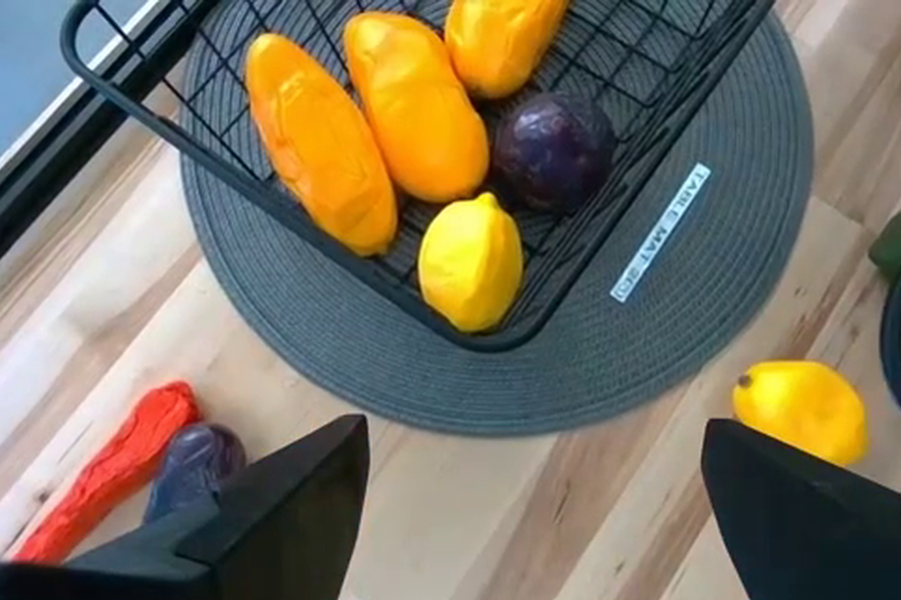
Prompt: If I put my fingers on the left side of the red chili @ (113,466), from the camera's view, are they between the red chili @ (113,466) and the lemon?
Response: No

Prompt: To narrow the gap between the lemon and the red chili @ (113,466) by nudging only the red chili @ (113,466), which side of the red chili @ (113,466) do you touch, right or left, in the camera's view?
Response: Left

